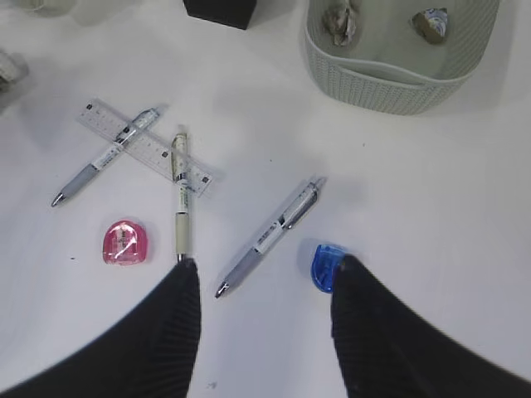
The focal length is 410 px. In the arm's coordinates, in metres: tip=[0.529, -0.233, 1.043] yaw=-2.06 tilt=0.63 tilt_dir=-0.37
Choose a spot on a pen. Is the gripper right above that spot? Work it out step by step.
Pen: at (307, 198)
Going straight down, the gripper lands at: (281, 266)
Error right in the picture ~ 0.026 m
Error up in the picture ~ 0.064 m
Picture right, in the arm's axes = (cos(yaw), sin(yaw)) = (cos(-2.06), sin(-2.06)) = (-0.470, -0.883)
Picture up, in the arm's axes = (-sin(yaw), cos(yaw)) = (0.883, -0.470)
Move = error right * picture right + error up * picture up = 0.026 * (-0.470, -0.883) + 0.064 * (0.883, -0.470) = (0.044, -0.053) m
Goal = tip + move = (0.529, -0.233) + (0.044, -0.053) = (0.573, -0.286) m
Distance to move = sqrt(0.044**2 + (-0.053)**2) = 0.069 m
Lined up (within 0.02 m)? 0.069 >= 0.02, so no
